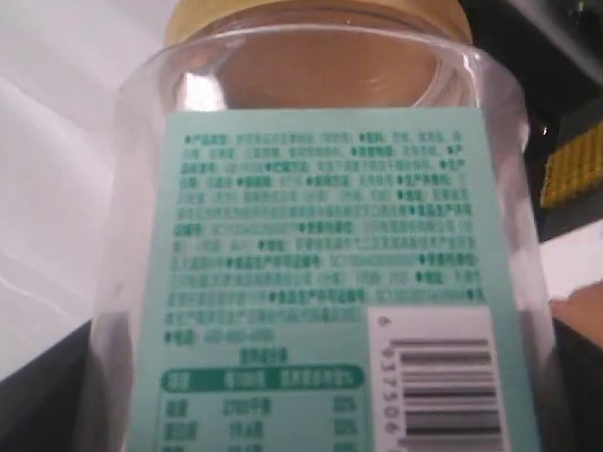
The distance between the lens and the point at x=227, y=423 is 0.065 meters.
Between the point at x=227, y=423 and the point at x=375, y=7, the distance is 0.071 meters.
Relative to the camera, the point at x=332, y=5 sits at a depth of 0.096 meters.
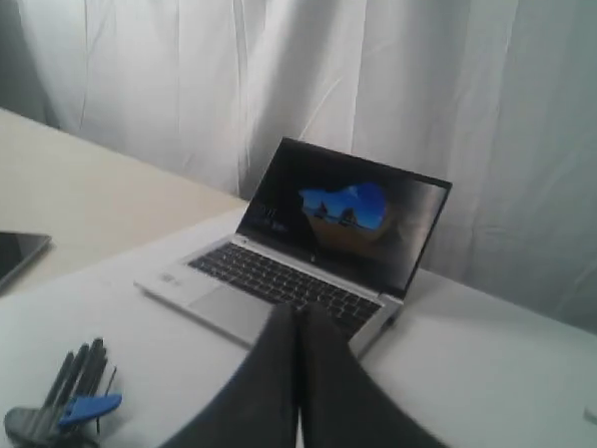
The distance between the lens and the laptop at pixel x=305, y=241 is 0.757 meters.
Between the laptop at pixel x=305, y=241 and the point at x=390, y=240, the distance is 0.130 meters.
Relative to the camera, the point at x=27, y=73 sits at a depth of 1.481 meters.
